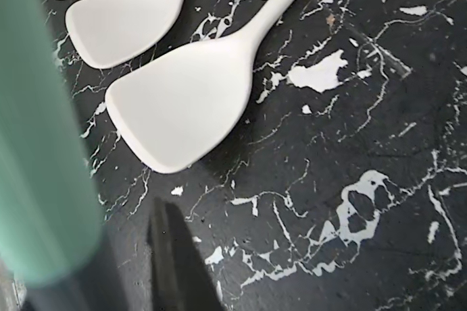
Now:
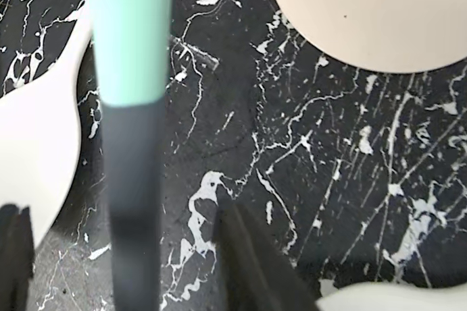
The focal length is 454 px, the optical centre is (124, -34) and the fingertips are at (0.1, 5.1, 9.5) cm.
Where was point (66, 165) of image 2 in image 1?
[228, 117]
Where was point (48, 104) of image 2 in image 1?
[222, 62]
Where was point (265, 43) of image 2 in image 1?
out of view
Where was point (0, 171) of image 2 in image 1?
[168, 104]
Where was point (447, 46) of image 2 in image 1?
out of view
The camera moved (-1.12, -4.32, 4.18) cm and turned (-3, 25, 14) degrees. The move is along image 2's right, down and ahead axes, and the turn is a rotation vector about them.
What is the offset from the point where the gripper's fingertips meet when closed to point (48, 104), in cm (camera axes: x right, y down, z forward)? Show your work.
Match in image 1: (222, 62)
Lens distortion: small
Without the rotation = (222, 62) rotated by (3, -25, -14) degrees = (40, 35)
Parallax in y = 35 - 104 = -69 px
Pixels from centre = 35 - (-34) = 69 px
Depth = (focal length * move down - pixels from centre * move ahead) / parallax = (454 * (-4.32) - 69 * 4.18) / (-69) = (-1961.28 - 288.42) / (-69) = -2249.7 / (-69) = 32.6 cm
Right of the camera ≈ -5.4 cm
Down from the camera ≈ 9.3 cm
From the fingertips = (right, down, depth) - fingertips = (-5.4, 9.3, 32.6) - (0.1, 5.1, 9.5) = (-5.5, 4.2, 23.1) cm
Between the fingers? no
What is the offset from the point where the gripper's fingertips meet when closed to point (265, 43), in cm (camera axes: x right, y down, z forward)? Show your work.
Match in image 1: out of view, so can't triangulate
Depth ≈ 29.2 cm
Right of the camera ≈ 9.1 cm
Down from the camera ≈ 4.7 cm
From the fingertips = (right, down, depth) - fingertips = (9.1, 4.7, 29.2) - (0.1, 5.1, 9.5) = (9.0, -0.4, 19.7) cm
Between the fingers? no
